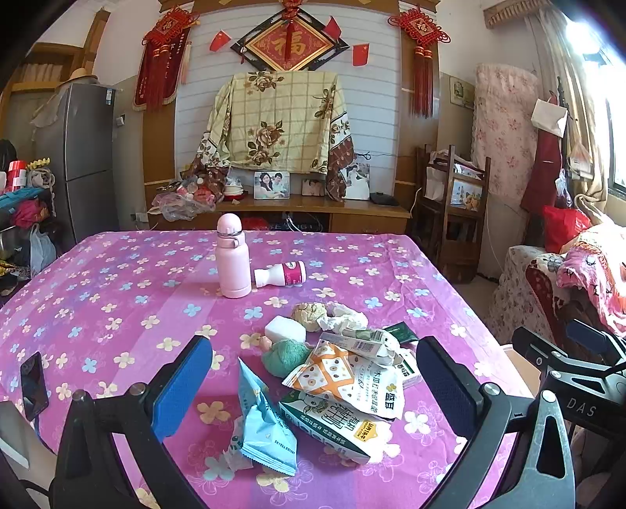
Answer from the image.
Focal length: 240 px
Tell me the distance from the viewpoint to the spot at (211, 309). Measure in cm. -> approx. 43.5 cm
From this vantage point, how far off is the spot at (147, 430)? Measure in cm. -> approx. 4.4 cm
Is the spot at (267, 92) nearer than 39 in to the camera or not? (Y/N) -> N
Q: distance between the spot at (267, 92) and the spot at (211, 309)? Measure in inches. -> approx. 60.6 in
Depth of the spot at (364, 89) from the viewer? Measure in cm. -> approx. 139.4 cm
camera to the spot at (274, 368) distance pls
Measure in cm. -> approx. 29.0 cm
